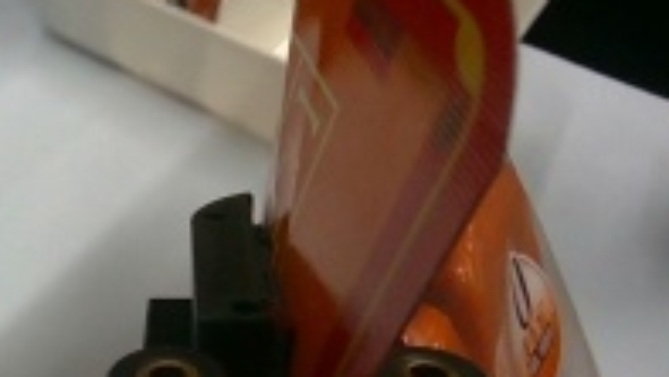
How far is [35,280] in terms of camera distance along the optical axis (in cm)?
25.7

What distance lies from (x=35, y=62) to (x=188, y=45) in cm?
8.5

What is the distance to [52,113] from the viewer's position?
0.33m

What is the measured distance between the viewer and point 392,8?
2.59 inches

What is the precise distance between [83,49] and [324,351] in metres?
0.34

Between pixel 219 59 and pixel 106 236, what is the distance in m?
0.10

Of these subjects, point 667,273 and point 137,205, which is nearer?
point 137,205

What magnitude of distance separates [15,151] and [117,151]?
45mm

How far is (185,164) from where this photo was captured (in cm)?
32.9

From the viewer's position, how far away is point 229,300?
0.269 feet

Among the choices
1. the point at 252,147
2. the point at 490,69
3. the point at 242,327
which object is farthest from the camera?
the point at 252,147

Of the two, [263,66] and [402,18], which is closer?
[402,18]

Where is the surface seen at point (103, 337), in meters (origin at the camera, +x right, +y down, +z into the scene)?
(-0.081, 0.053, 0.249)

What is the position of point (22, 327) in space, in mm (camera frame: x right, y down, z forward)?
(-109, 49, 241)

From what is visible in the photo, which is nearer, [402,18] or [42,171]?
[402,18]

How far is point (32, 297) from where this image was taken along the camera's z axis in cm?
25.2

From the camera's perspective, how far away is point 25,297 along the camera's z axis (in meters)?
0.25

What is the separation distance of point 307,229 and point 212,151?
0.27m

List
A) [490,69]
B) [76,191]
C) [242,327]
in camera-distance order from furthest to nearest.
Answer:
[76,191] → [242,327] → [490,69]

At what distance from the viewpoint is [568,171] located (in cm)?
41.0

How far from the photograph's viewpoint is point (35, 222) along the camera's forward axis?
278 mm

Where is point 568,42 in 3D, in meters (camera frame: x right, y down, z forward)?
(0.152, -0.097, 0.543)
